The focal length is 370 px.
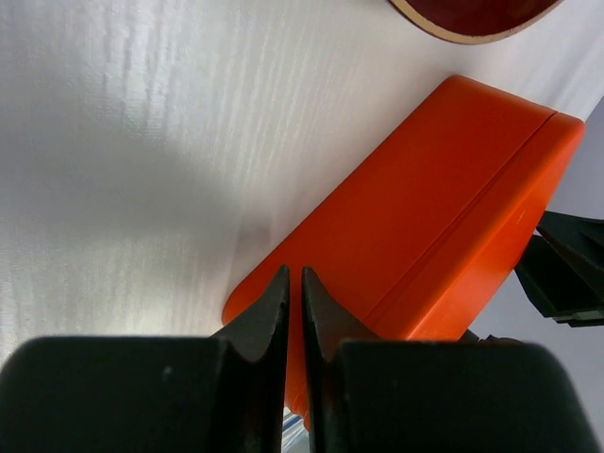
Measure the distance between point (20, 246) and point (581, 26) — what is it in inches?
14.96

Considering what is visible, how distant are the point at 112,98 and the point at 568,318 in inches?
13.94

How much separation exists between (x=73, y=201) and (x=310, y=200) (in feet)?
0.316

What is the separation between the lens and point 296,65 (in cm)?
11.9

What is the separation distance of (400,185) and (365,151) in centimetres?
2.4

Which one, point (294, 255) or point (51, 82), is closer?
point (51, 82)

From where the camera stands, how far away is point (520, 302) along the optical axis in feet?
2.330

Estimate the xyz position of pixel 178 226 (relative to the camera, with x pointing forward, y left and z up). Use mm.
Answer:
(124, 41, 1)

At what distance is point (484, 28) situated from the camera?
137 millimetres

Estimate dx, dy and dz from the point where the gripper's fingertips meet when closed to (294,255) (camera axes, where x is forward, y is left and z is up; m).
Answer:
(0.015, 0.000, 0.006)

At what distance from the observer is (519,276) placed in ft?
1.032

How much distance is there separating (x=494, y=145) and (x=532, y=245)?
0.194m

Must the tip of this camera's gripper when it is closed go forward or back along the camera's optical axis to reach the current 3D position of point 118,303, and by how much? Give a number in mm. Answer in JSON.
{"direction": "back", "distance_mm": 25}

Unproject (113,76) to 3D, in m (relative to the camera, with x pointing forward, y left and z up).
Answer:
(0.085, 0.044, 0.035)

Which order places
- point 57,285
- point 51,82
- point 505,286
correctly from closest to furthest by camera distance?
point 51,82
point 57,285
point 505,286

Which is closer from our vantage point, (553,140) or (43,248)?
(43,248)

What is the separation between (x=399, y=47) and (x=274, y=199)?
0.080m

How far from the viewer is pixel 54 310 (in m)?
0.109

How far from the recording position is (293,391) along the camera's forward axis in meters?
0.131

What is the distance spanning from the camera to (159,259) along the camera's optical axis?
126mm

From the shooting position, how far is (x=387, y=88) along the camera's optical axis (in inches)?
6.27

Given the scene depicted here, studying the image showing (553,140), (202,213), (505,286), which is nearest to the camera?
(202,213)

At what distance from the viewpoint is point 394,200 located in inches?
6.42

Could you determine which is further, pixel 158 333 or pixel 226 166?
pixel 158 333

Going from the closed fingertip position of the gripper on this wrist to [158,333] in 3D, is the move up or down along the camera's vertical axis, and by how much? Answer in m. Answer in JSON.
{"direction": "down", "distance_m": 0.024}

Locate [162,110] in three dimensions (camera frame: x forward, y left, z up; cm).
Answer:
(9.8, 3.7, 3.1)

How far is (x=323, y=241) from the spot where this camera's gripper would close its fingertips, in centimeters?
2.3
